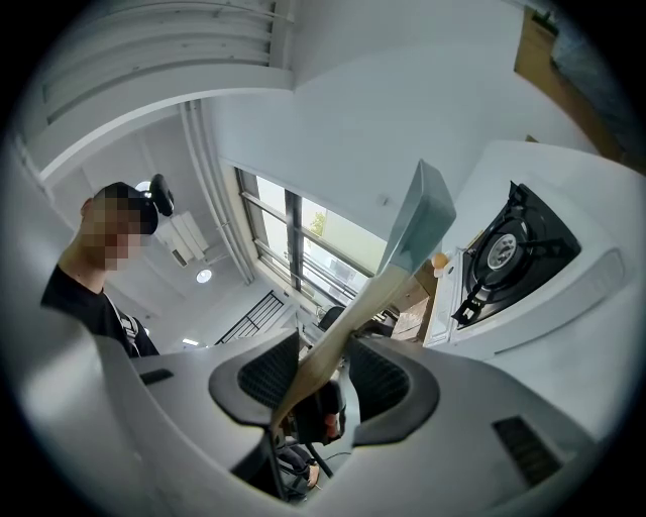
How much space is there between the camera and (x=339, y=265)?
2752mm

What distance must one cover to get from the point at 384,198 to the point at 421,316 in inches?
40.00

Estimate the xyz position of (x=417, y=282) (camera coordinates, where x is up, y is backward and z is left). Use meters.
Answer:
(-0.221, -1.126, -0.763)

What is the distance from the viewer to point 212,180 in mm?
2845

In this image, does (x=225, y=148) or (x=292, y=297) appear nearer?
(x=225, y=148)

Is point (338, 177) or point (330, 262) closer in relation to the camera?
point (338, 177)

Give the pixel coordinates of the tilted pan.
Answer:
(424, 216)

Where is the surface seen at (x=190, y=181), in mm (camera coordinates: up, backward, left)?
(1782, -2755, 3217)

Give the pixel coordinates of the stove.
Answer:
(525, 263)

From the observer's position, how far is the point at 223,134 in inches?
78.68

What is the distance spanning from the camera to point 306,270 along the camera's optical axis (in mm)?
3707

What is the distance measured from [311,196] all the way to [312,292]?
126.18 inches

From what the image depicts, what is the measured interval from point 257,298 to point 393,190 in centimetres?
598.7

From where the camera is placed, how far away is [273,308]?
18.233ft

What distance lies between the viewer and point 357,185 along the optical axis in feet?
4.348

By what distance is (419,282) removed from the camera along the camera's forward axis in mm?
1119

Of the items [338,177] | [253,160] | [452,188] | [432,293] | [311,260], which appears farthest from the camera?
[311,260]

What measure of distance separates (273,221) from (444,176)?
10.388 feet

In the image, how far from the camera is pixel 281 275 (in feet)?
16.688
